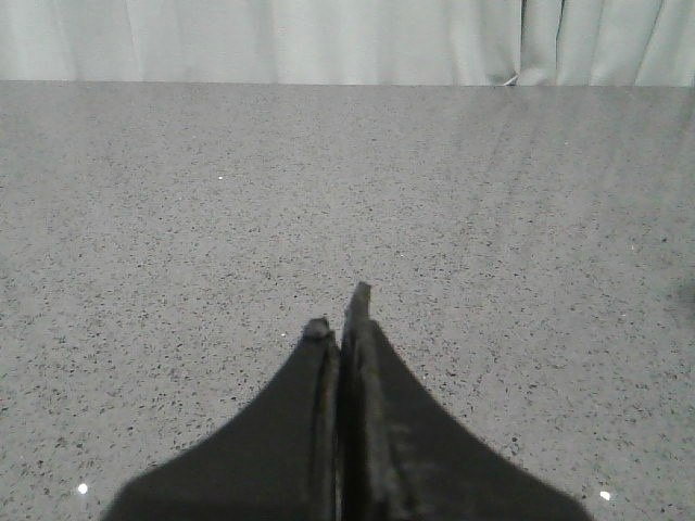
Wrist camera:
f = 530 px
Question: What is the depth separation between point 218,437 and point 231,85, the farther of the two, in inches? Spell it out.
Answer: Twenty-six inches

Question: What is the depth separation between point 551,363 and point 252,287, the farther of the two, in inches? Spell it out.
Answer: Two inches

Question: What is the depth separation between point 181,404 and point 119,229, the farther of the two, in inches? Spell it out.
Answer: Six inches

